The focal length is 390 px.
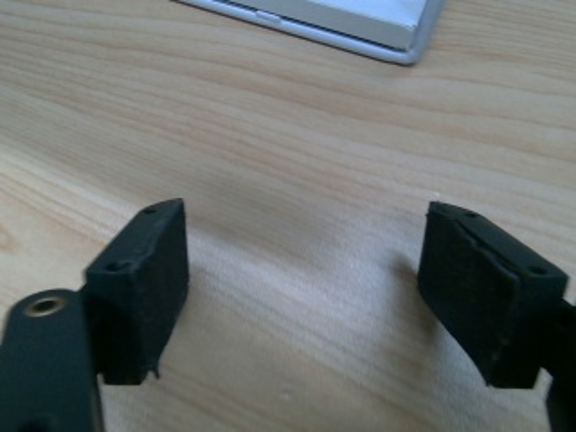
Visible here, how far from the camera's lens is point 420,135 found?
13.2cm

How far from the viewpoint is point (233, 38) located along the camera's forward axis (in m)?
0.152

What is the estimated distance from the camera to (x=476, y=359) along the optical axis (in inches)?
2.90

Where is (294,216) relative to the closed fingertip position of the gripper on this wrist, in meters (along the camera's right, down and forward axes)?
(-0.003, -0.006, 0.003)

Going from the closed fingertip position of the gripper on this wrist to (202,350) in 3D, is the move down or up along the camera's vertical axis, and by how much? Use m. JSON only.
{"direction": "down", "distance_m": 0.027}

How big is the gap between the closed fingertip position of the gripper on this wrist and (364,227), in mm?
18

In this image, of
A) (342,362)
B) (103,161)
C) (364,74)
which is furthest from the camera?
(364,74)

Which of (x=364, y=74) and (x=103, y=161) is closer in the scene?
(x=103, y=161)

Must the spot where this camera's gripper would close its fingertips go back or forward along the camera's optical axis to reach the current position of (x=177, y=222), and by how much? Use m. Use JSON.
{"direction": "back", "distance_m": 0.028}

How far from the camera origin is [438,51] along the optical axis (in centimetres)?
15.2

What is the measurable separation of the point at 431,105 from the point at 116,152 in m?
0.108

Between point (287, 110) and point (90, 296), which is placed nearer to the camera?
point (90, 296)

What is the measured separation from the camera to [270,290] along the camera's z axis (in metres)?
0.104

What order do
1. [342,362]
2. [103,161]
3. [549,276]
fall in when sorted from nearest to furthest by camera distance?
[549,276], [342,362], [103,161]

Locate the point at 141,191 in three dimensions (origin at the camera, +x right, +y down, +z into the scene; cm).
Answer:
(-4.5, -0.7, 11.7)

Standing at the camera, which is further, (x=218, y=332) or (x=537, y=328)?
(x=218, y=332)

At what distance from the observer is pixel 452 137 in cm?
13.2

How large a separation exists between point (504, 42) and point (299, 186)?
0.353 feet

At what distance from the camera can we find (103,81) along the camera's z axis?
0.139 metres

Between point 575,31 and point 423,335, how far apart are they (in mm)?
146

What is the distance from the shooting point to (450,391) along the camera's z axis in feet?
0.308

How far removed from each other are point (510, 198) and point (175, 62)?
0.124 meters

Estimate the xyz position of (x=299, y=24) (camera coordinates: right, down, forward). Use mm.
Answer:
(4, -73, 149)

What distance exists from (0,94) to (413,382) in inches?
6.34

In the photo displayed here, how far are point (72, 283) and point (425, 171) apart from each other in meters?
0.108

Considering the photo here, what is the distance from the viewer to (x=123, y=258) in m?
0.065

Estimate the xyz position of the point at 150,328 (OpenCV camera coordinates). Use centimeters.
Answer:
(-2.4, 2.0, 6.8)
